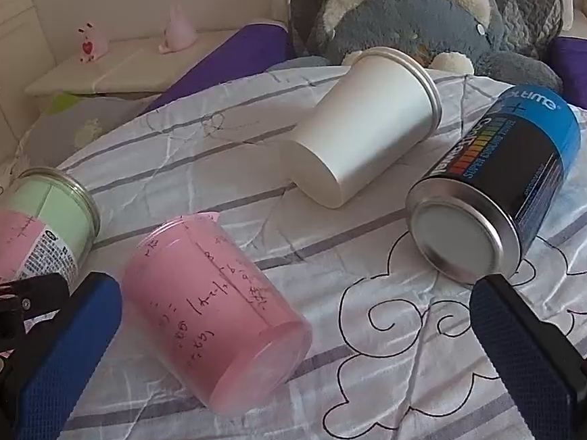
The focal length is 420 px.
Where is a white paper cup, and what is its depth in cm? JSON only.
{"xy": [362, 136], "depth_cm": 23.7}
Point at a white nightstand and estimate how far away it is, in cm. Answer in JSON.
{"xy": [126, 69], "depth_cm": 128.7}
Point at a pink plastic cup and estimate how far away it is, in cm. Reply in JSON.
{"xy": [214, 312], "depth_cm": 14.2}
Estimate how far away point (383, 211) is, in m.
0.244
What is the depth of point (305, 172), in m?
0.249
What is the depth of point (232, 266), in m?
0.161
